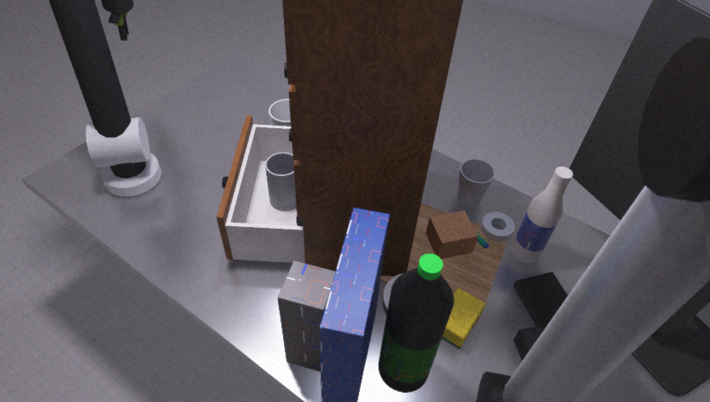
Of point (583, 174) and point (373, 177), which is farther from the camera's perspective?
point (583, 174)

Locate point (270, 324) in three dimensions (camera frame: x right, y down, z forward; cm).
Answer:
(-15.3, 22.4, 91.4)

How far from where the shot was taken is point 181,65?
250.8 centimetres

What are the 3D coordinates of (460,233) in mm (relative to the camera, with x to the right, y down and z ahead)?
(209, 64, 1000)

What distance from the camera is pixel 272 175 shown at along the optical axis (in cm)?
100.4

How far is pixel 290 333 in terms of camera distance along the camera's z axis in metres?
0.783

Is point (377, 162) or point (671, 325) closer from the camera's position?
point (377, 162)

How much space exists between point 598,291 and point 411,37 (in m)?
0.358

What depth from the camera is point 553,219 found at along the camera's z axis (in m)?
0.928

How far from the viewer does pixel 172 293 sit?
94.8 cm

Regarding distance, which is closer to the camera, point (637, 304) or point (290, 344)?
point (637, 304)

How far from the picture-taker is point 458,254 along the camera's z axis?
3.370 ft

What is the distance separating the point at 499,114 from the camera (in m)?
2.350

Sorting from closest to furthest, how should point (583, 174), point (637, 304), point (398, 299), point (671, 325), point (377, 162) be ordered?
point (637, 304) → point (398, 299) → point (377, 162) → point (671, 325) → point (583, 174)

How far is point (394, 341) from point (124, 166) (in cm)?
70.1

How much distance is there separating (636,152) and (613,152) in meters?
0.047

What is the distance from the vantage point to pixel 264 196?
1105mm

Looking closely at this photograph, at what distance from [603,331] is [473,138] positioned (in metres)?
1.849

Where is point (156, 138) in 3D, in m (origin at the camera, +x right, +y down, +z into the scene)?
(-0.489, -0.153, 1.237)

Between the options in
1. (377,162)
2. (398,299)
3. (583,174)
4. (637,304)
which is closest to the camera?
(637,304)

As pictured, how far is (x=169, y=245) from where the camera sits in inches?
40.23

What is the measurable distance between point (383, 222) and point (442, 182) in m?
0.499

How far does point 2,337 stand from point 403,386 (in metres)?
1.338
